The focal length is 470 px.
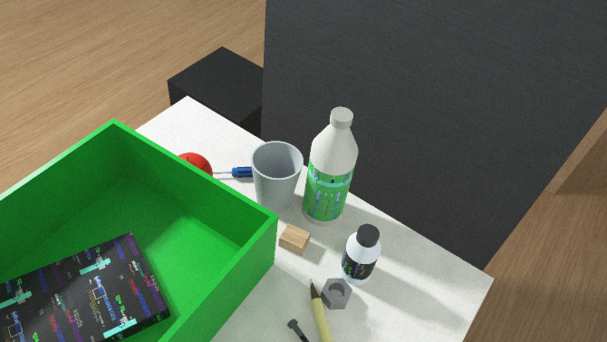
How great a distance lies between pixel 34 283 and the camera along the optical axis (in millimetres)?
615

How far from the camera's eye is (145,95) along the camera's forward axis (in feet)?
7.293

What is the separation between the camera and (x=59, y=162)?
0.641 meters

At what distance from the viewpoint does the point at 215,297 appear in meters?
0.551

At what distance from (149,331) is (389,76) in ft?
2.092

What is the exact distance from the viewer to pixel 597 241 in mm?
1901

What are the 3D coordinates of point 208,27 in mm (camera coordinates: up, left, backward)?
(801, 530, -2655)

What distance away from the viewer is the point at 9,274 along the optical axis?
64.5cm

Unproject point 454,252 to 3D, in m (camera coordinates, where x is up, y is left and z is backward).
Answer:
(-0.195, -0.360, -1.123)

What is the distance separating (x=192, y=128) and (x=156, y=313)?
1.243 ft

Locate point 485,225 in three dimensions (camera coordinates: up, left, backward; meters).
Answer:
(-0.117, -0.392, -1.018)

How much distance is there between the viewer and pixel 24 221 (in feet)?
2.086

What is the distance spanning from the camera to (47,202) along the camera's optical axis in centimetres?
65.6

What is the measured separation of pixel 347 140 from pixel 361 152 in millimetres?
483

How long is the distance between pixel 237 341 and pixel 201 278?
10.7 centimetres

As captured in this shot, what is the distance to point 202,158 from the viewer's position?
2.449 ft
